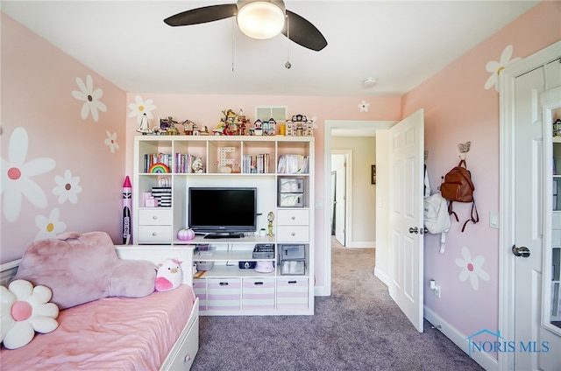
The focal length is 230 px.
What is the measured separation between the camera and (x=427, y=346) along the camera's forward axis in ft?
6.29

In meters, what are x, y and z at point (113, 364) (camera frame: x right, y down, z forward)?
(-0.74, 0.80, 1.02)

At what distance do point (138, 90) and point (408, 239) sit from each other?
11.0ft

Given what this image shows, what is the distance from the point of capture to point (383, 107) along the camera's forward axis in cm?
282

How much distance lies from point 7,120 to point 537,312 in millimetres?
3522

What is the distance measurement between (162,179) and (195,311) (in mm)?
1448

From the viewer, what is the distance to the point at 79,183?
203 cm

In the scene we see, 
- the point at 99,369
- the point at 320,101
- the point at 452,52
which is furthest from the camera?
the point at 320,101

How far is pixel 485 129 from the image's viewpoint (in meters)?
1.68

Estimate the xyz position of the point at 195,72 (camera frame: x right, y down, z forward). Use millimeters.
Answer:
(-821, -1090, 2201)

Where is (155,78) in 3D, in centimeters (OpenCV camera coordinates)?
(-127, -109, 233)

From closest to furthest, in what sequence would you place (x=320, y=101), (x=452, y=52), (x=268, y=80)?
(x=452, y=52), (x=268, y=80), (x=320, y=101)

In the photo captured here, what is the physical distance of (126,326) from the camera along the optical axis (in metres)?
1.27

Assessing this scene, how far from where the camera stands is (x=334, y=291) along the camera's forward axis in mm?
2912

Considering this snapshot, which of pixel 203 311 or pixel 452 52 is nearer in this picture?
pixel 452 52

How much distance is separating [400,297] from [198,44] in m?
3.09

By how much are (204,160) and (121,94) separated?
3.82 feet

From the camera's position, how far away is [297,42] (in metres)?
1.27

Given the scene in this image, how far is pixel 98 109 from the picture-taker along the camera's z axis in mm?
2252

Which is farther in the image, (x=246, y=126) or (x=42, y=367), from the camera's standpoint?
(x=246, y=126)

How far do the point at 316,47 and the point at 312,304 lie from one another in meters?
2.29

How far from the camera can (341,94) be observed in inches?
107

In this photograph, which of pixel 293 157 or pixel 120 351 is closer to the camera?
pixel 120 351
